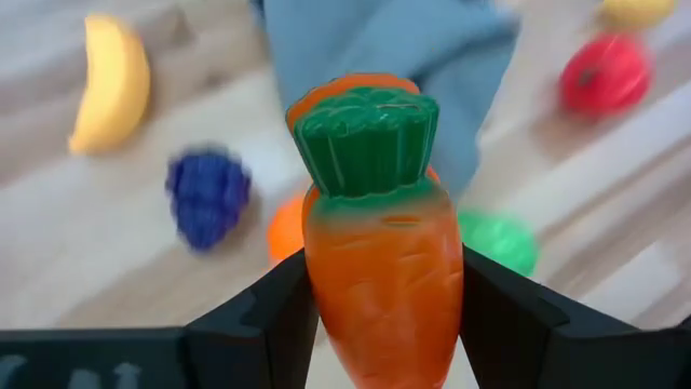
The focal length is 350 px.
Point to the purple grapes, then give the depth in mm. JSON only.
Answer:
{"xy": [207, 199], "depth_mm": 202}

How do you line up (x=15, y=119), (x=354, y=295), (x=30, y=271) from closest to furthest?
(x=354, y=295), (x=30, y=271), (x=15, y=119)

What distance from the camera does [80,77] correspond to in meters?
0.256

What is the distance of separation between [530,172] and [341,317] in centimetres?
24.8

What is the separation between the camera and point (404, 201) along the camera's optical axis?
0.243 ft

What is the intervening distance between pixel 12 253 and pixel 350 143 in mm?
268

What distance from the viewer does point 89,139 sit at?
226mm

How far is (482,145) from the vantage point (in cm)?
27.6

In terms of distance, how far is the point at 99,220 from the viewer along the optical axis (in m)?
0.232

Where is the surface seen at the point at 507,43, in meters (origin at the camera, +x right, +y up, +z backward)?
(0.107, 0.104, -0.234)

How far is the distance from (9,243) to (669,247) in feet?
1.550

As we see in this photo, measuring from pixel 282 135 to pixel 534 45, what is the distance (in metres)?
0.236

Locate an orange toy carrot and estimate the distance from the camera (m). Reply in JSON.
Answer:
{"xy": [377, 269], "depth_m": 0.074}

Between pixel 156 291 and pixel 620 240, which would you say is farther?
pixel 620 240

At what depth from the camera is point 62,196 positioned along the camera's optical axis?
23.4cm

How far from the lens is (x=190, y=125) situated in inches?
10.06

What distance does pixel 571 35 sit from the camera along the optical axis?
0.314 meters

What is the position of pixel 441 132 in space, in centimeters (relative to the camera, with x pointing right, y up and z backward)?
(6.1, 4.3, -23.1)

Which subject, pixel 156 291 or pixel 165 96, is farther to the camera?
pixel 165 96
